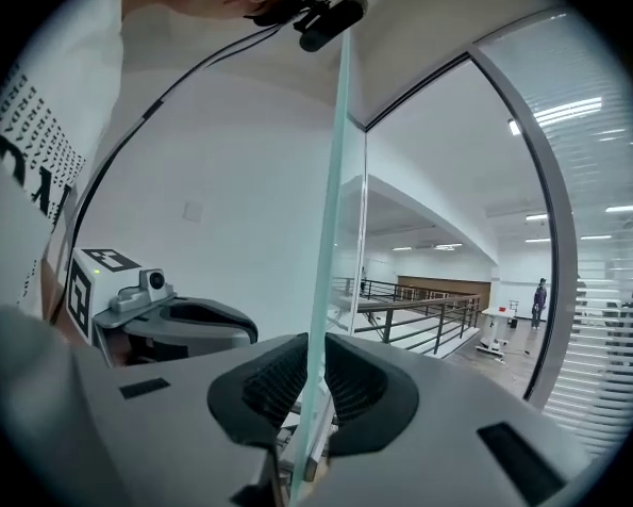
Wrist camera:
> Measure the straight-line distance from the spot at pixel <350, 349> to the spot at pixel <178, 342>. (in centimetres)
11.7
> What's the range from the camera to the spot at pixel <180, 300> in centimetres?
13.8
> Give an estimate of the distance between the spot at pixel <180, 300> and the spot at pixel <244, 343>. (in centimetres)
9.7
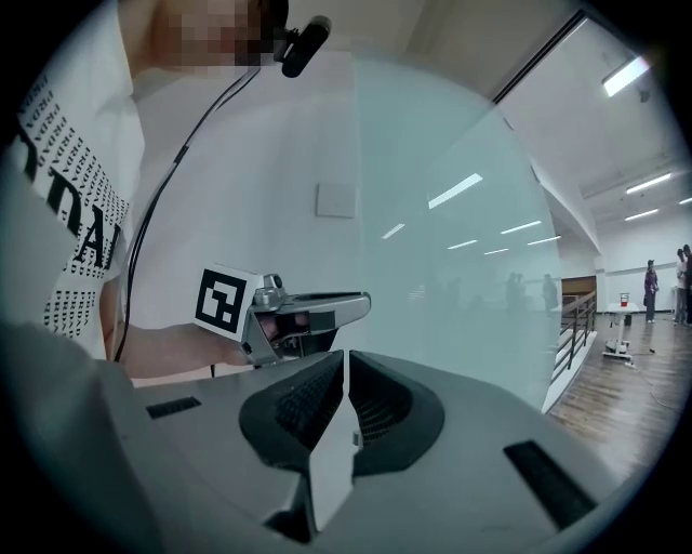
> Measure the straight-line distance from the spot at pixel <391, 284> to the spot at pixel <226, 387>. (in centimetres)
35.2
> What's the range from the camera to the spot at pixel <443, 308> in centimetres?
37.8
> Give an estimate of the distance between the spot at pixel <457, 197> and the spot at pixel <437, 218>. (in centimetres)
10.3
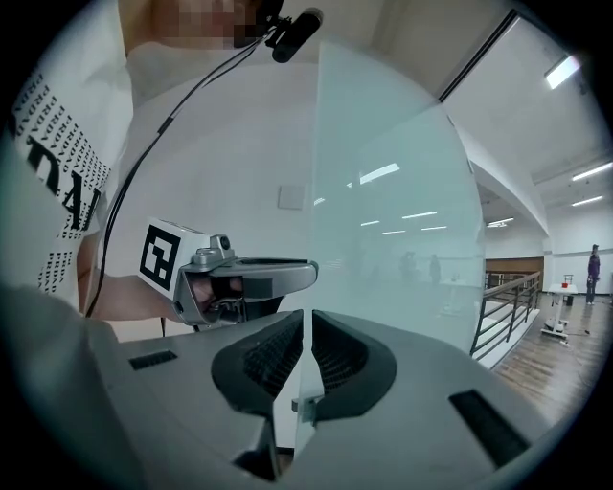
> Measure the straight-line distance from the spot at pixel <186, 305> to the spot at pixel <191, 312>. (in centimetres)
0.8
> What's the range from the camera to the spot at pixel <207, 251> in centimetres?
14.4
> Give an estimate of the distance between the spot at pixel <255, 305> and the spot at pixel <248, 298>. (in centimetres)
3.1
